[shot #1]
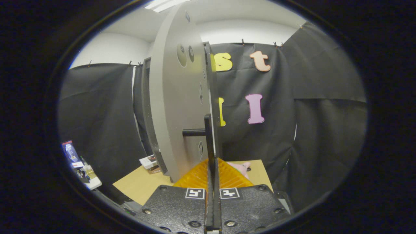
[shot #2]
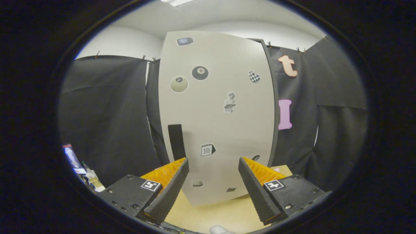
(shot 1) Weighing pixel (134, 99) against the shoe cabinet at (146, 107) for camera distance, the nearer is the shoe cabinet at (146, 107).
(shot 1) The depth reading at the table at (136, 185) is 506 mm.
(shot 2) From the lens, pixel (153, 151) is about 986 mm away.
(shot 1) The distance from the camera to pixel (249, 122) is 927 mm.
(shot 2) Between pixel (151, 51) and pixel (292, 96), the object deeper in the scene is pixel (151, 51).
